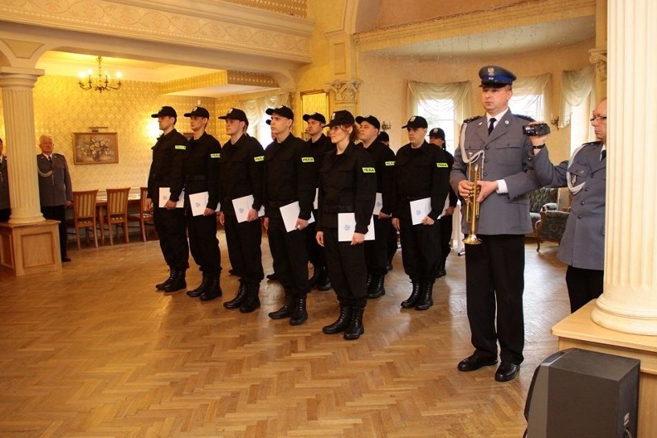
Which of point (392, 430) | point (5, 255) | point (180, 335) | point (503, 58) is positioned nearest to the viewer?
point (392, 430)

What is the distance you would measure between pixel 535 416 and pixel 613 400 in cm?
28

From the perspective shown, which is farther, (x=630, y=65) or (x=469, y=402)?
(x=469, y=402)

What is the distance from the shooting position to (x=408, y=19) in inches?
413

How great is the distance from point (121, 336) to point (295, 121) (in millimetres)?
7009

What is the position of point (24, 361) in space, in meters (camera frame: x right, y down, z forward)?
(-2.22, 1.04, 4.34)

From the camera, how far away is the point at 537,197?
33.6ft

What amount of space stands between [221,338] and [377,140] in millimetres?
2629

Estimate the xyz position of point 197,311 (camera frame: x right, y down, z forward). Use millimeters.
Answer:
(-1223, 865, 5555)

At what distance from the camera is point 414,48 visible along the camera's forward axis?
10089 mm

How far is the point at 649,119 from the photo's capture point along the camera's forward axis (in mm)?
2129

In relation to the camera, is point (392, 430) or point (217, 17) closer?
point (392, 430)

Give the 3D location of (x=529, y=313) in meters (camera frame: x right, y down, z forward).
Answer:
(1.80, 0.85, 5.28)

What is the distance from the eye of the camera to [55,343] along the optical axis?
4753 millimetres

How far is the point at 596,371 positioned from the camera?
2.00 metres

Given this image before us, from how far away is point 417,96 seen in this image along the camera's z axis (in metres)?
11.2

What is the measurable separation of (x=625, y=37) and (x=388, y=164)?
3.68 metres

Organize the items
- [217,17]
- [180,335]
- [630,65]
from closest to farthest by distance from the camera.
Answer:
[630,65] < [180,335] < [217,17]

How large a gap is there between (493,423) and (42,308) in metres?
4.61

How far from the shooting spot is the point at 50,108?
37.0 feet

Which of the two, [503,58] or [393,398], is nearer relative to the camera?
[393,398]

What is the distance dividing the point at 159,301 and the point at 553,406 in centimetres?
470

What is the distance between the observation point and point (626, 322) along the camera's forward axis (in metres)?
2.25
